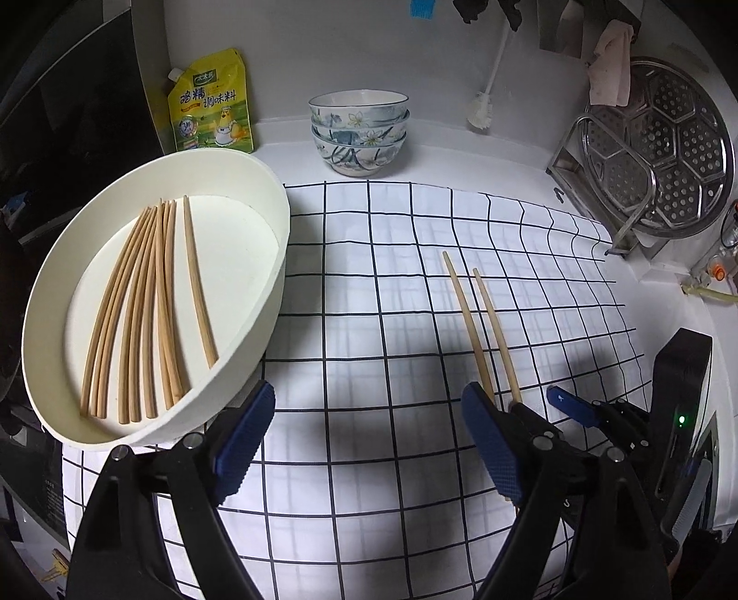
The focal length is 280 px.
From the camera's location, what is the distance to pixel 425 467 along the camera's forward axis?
0.177 m

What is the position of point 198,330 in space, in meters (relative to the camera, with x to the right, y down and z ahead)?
(-0.129, 0.016, 0.187)

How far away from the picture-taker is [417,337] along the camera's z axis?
22.8 cm

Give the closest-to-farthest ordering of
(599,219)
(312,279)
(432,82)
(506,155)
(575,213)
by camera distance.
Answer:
1. (312,279)
2. (432,82)
3. (599,219)
4. (575,213)
5. (506,155)

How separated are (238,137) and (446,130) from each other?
1.059 feet

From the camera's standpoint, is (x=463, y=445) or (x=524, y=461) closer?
(x=524, y=461)

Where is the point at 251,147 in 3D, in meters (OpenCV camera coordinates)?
(-0.175, -0.242, 0.345)

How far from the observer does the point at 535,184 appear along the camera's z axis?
1.302ft

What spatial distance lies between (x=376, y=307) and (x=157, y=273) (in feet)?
0.656

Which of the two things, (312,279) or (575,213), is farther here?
(575,213)

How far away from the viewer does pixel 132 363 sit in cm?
16.0

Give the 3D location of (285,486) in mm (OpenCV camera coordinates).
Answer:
(-57, 121, 160)

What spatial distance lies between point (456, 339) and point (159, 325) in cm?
24.6

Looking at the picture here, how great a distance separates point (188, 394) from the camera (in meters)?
0.111

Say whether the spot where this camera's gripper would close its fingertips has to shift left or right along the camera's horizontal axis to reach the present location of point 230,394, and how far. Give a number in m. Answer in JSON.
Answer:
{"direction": "left", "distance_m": 0.086}

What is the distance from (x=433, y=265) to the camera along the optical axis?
268 mm

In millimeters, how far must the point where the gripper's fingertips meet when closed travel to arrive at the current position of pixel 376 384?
79

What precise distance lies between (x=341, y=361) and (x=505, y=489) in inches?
6.31

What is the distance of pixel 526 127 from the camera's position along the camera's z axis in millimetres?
367

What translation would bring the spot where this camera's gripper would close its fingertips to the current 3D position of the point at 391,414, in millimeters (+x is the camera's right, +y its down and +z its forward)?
(17, 41, 65)

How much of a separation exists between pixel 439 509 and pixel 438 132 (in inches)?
19.07

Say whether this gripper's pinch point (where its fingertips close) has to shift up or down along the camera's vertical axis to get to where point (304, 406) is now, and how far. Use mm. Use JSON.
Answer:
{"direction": "down", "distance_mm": 35}

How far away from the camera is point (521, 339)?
23.7 centimetres

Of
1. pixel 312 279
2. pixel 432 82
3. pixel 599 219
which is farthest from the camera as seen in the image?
pixel 599 219

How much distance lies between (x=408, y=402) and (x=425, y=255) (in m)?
0.146

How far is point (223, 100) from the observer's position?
0.277 meters

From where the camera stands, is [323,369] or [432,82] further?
[432,82]
